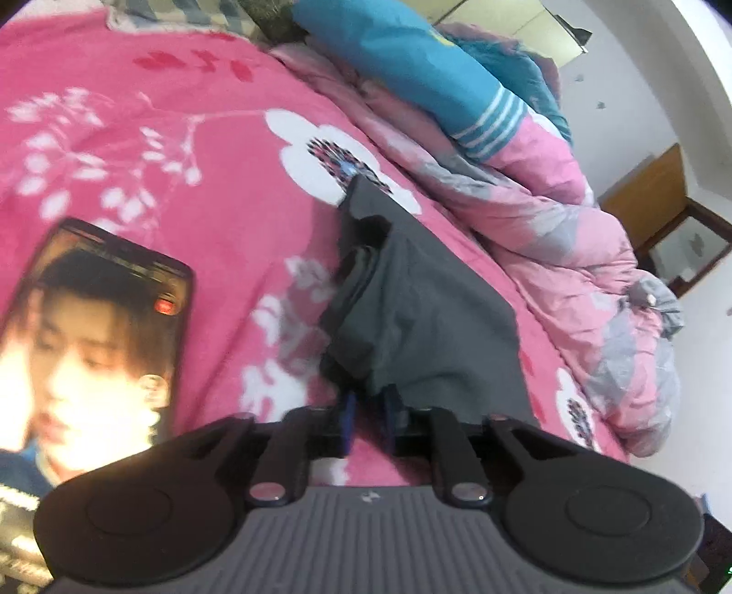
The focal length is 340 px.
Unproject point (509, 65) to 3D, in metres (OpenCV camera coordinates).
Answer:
(0.273, -0.487, 0.490)

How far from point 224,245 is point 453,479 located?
0.528 ft

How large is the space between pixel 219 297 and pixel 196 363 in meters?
0.04

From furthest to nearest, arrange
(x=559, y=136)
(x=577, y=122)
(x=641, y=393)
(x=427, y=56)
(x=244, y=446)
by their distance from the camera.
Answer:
(x=577, y=122), (x=641, y=393), (x=559, y=136), (x=427, y=56), (x=244, y=446)

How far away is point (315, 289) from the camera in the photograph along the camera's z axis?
0.20m

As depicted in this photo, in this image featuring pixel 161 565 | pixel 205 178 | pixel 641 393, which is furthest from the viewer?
pixel 641 393

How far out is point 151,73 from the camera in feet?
0.67

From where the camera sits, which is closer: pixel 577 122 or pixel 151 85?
pixel 151 85

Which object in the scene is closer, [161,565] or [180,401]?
[161,565]

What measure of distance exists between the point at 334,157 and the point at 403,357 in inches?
12.08

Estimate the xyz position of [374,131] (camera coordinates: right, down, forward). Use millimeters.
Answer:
(9, -310, 517)

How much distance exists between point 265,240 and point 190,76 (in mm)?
234

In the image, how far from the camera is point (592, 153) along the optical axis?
1.91 m

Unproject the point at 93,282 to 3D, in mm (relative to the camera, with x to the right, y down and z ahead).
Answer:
(-102, -12, 96)

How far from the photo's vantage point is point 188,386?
11.4cm

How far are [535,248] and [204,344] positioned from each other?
0.67 meters

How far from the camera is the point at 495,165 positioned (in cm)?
55.5

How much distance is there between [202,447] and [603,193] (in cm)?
279.2

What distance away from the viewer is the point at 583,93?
170.8cm

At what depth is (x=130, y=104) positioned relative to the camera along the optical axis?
6.48 inches

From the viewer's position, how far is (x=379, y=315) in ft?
0.50

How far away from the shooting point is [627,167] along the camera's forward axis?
6.089ft

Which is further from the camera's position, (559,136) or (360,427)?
(559,136)
